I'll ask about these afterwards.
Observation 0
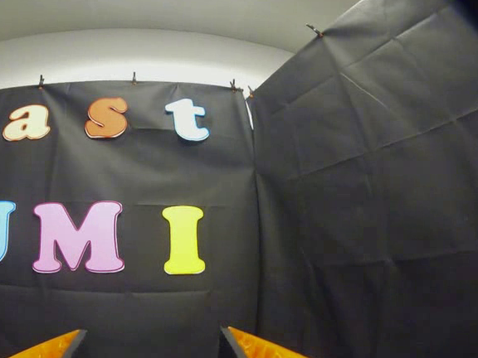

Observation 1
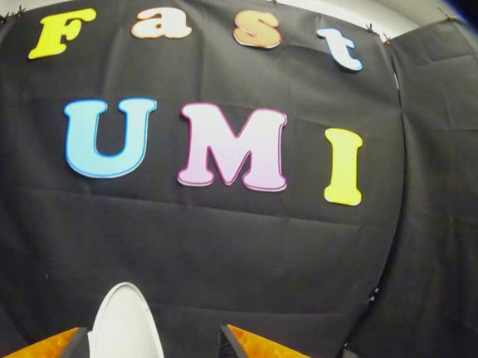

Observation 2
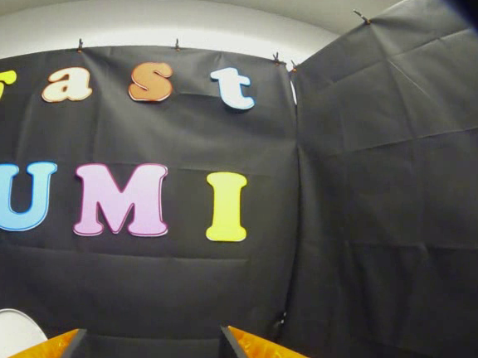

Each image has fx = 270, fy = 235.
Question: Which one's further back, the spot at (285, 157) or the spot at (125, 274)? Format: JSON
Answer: {"result": "spot at (285, 157)"}

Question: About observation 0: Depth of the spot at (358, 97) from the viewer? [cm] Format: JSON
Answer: {"result_cm": 84.0}

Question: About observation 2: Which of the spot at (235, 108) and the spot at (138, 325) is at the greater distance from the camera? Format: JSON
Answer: {"result": "spot at (235, 108)"}

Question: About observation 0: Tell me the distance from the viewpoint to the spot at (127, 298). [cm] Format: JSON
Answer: {"result_cm": 83.0}

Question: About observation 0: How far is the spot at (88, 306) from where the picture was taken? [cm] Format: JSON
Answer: {"result_cm": 75.6}

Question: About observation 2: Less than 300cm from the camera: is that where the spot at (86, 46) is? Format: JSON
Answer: {"result": true}

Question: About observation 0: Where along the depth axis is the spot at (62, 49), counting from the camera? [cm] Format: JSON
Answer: {"result_cm": 154.4}

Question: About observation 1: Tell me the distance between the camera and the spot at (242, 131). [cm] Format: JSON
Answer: {"result_cm": 92.4}

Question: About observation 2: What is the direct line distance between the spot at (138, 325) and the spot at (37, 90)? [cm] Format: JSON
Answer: {"result_cm": 130.1}

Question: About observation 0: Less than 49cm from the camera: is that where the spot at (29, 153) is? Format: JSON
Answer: {"result": false}

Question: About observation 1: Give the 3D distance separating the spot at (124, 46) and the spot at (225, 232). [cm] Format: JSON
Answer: {"result_cm": 91.9}

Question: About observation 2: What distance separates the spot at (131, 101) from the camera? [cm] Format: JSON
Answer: {"result_cm": 106.8}

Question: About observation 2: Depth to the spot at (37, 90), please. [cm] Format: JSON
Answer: {"result_cm": 92.7}

